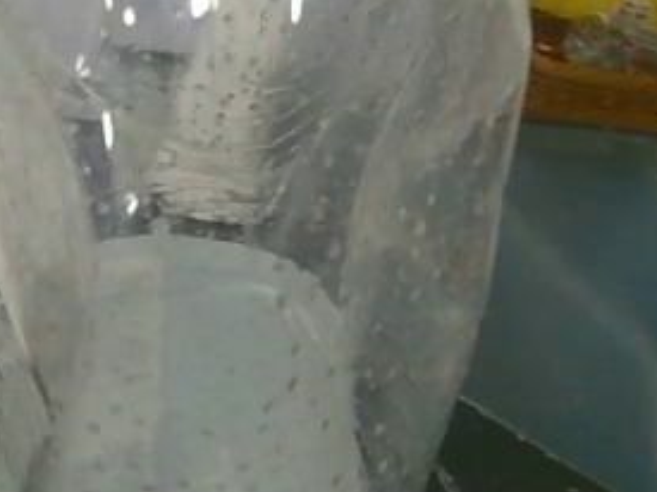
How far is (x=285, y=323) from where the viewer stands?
2.74 inches

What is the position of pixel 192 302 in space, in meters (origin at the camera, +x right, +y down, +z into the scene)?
(-0.009, 0.004, 0.067)

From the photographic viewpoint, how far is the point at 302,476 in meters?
0.07

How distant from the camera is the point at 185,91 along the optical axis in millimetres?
66

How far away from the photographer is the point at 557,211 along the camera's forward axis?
0.91 metres

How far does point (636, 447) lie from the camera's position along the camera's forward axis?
0.75m

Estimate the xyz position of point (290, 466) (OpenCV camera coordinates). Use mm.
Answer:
(-3, 15, 71)

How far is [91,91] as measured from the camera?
0.07m

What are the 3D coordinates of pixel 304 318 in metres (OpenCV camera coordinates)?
(-0.002, 0.005, 0.070)

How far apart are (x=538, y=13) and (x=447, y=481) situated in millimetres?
929

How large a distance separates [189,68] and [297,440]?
0.03 m

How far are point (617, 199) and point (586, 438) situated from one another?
271mm

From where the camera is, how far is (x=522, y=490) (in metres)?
0.08

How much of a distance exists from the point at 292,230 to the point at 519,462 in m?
0.03

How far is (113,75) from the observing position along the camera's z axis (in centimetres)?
6.6

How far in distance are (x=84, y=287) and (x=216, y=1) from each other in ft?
0.07

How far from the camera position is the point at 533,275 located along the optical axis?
845 millimetres
